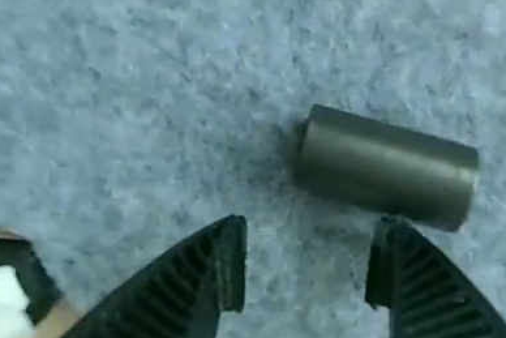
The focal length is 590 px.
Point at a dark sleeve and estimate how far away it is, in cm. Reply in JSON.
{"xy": [386, 167], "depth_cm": 11.5}
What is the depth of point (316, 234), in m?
0.130
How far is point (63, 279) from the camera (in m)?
0.135
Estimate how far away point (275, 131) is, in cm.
12.9
